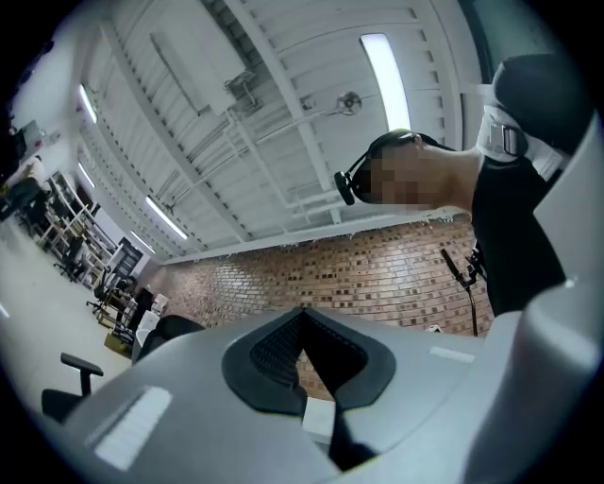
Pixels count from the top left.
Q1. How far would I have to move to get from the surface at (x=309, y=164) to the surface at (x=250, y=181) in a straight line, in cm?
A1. Approx. 86.7cm

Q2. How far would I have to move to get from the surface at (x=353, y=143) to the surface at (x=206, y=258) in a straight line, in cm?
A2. Approx. 347.8cm

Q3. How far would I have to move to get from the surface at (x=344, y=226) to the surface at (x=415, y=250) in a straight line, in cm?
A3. Approx. 83.8cm

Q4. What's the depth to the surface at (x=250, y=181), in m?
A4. Approx. 1.900m

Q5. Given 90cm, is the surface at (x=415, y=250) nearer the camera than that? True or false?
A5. False

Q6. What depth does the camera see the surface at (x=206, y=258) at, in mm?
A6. Approx. 2909mm

